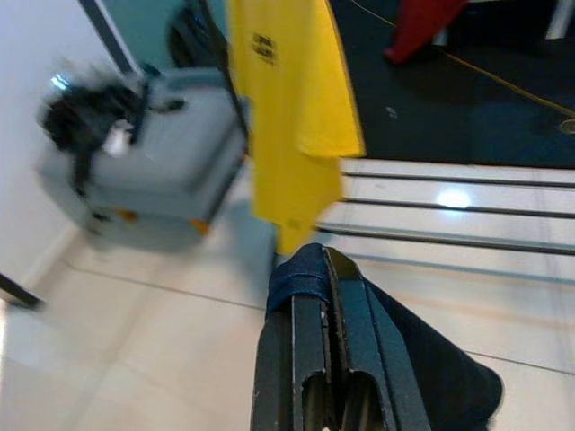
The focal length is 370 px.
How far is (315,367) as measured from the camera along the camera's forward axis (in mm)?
65

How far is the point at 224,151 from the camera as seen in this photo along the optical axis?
1.04 m

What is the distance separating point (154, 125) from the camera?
999 millimetres

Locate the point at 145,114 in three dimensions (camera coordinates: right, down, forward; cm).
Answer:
(-40.3, -27.4, 102.5)

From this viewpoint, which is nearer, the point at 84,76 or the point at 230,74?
the point at 230,74

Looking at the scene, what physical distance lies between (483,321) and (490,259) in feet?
0.54

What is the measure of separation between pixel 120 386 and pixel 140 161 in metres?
0.57

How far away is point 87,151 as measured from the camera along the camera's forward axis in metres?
0.95

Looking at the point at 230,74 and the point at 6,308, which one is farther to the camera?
the point at 6,308

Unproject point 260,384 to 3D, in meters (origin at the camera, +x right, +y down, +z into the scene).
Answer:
(-0.005, 0.032, 0.066)

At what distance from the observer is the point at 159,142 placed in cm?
94.8

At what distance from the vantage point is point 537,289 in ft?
2.79

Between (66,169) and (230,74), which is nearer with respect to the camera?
(230,74)

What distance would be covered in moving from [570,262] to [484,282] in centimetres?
21.0

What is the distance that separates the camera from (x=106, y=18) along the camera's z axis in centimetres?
119.3

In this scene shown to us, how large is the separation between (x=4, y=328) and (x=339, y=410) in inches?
54.46

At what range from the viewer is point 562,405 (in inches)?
27.74
